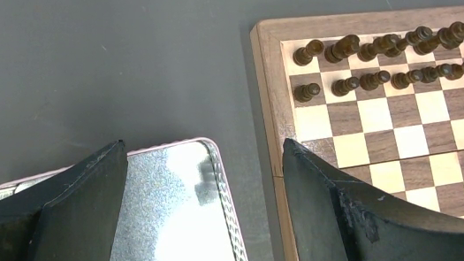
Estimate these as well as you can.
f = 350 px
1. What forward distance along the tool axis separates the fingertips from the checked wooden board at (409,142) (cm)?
9.9
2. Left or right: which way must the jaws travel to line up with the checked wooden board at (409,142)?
right
